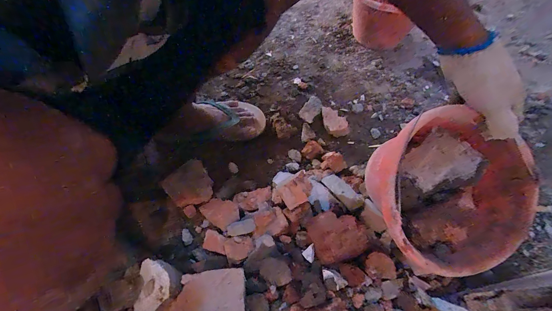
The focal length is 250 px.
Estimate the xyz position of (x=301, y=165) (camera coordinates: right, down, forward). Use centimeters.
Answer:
(5.9, 2.4, 59.7)

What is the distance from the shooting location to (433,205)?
38.7cm

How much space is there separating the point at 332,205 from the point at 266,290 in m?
0.20

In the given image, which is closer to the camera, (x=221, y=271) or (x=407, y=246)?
(x=407, y=246)

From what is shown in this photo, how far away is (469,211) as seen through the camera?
1.221ft

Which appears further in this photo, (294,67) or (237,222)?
(294,67)

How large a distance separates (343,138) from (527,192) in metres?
0.35

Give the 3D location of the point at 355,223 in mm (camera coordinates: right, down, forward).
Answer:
(139, 118, 444)

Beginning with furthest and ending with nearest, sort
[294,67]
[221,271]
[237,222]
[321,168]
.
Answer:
1. [294,67]
2. [321,168]
3. [237,222]
4. [221,271]

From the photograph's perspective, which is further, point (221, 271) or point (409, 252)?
point (221, 271)

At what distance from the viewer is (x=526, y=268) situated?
0.50 meters

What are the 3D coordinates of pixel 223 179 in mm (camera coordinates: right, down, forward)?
(-115, 52, 556)

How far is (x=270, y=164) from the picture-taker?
608mm

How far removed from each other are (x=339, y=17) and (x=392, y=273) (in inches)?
30.55

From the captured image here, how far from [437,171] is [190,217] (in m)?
0.46

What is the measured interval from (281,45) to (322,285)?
2.178 feet

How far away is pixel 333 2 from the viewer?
89.1 cm

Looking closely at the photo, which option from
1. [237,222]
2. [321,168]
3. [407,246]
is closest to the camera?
[407,246]

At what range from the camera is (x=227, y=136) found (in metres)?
0.59

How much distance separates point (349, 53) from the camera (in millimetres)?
770

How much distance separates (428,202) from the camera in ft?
1.30

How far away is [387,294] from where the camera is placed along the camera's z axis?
0.42m

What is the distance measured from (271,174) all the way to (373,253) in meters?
0.27
